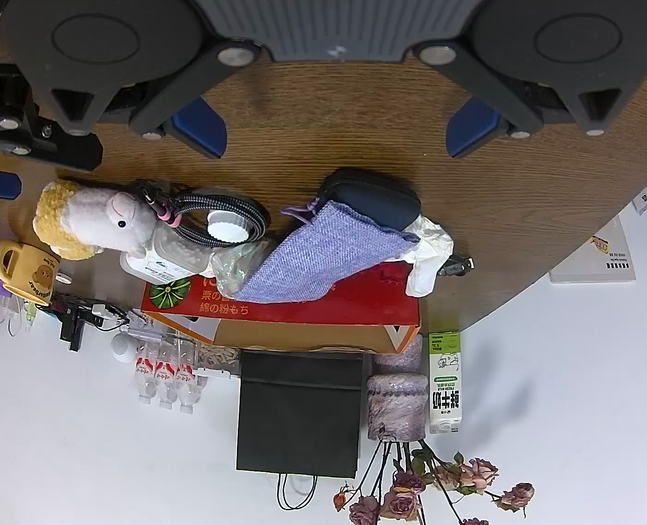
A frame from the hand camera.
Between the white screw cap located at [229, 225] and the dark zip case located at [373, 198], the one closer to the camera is the dark zip case.
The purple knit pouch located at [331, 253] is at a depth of 26cm.
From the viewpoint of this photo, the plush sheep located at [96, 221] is 24cm away.
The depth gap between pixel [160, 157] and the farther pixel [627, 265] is 65cm.
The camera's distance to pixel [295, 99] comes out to 18cm.
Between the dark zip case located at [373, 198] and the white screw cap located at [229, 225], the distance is 13cm.
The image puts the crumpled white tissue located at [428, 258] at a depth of 29cm.
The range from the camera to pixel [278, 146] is 21cm.
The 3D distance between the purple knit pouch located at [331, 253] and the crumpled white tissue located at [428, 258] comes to 9cm.
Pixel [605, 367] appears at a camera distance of 76cm.
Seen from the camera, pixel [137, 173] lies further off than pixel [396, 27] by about 20cm.
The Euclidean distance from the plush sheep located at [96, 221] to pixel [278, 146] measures 17cm.
